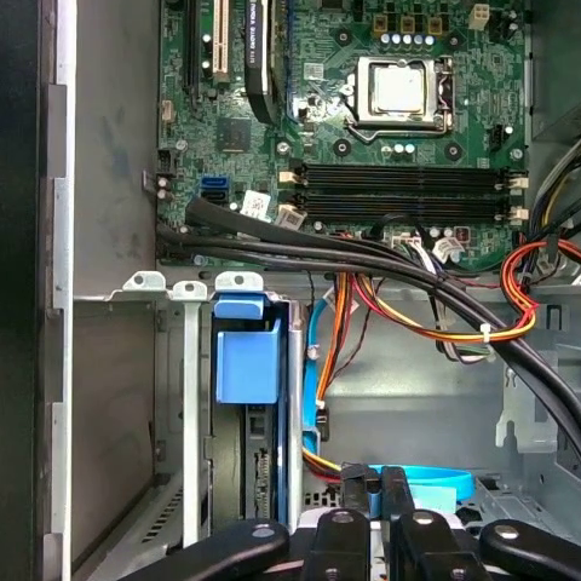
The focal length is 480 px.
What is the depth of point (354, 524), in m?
0.108
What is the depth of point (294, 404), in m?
0.186
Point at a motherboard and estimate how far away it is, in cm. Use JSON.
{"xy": [338, 118], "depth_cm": 31.9}
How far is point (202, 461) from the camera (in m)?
0.181
